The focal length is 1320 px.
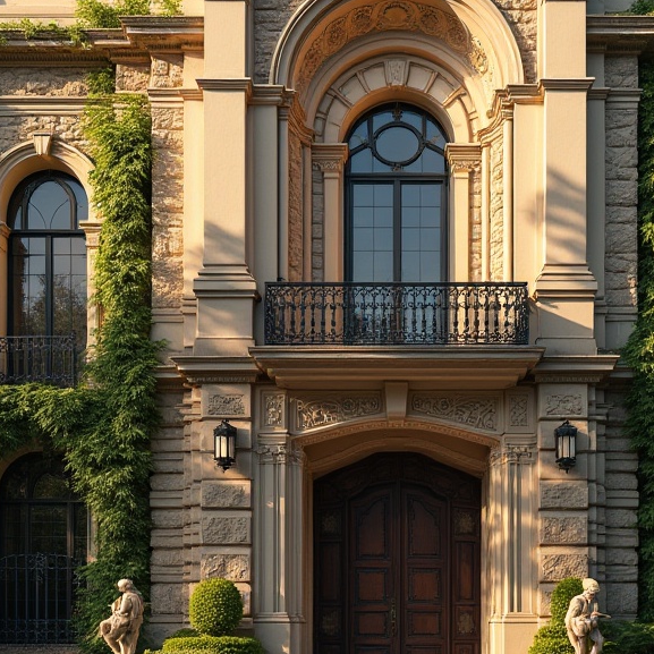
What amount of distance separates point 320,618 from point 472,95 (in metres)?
8.67

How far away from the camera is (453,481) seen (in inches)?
830

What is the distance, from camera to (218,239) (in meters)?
19.9

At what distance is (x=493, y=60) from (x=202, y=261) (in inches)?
219

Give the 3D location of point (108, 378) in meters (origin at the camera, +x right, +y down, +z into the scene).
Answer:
(-3.33, 0.77, 20.35)

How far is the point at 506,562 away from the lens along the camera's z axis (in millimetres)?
19457

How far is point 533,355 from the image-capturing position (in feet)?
61.4

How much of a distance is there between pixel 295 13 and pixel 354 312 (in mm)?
4764

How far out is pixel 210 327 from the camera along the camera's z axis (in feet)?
65.0

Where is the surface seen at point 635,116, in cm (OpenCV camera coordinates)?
(484, -330, 2037)

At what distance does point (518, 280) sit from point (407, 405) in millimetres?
2557

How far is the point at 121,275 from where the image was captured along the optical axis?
20529mm

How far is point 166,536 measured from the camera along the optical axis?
20.4 metres

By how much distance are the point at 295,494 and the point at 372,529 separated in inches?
75.5

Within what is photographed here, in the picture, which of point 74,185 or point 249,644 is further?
point 74,185

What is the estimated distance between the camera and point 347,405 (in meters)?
19.9

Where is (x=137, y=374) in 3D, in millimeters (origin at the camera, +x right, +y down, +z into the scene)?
(-2859, 713, 20189)

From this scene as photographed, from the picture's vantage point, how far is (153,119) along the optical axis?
68.4 feet

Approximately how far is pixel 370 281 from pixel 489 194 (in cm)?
237
